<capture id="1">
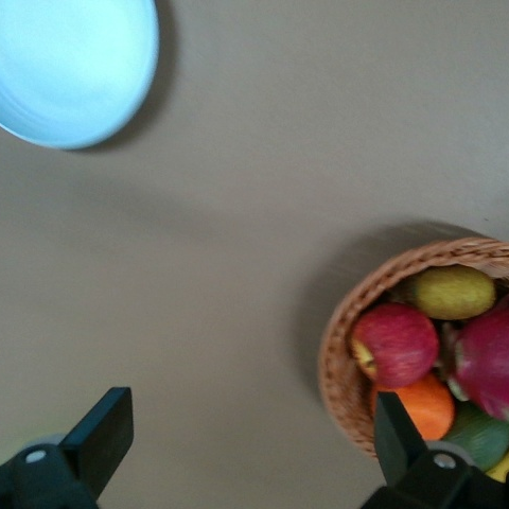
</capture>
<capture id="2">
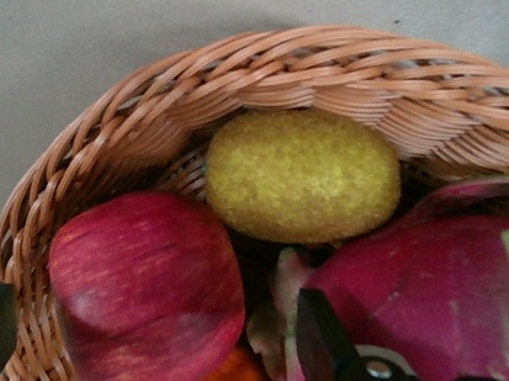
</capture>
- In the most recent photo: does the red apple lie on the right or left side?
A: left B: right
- A
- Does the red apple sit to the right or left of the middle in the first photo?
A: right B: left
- A
